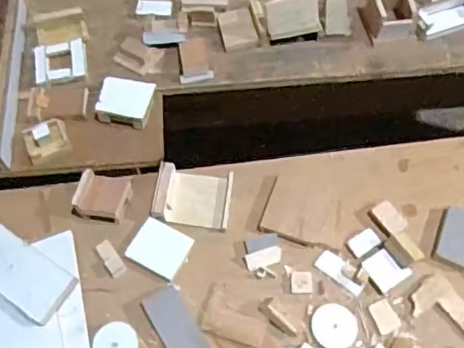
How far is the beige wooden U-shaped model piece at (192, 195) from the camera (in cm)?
75.2
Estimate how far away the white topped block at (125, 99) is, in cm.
81.1
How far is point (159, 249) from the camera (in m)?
0.722
